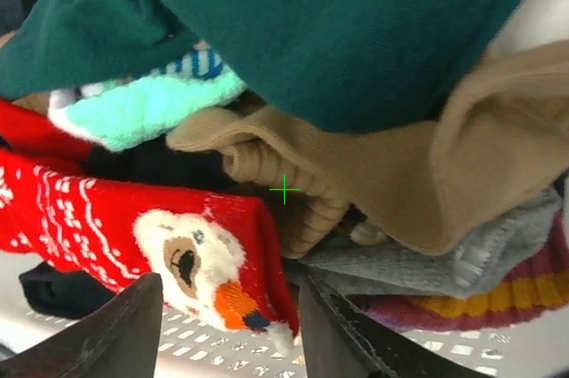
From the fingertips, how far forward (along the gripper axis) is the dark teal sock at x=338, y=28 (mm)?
35 mm

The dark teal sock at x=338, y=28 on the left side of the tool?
nope

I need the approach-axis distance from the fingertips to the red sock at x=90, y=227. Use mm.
37 mm

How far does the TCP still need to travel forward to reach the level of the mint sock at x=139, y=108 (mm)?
64 mm

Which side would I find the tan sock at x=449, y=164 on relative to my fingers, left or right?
right

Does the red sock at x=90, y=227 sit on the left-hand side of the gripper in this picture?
yep

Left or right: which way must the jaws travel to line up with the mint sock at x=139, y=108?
left

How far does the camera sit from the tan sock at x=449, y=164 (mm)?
115 mm

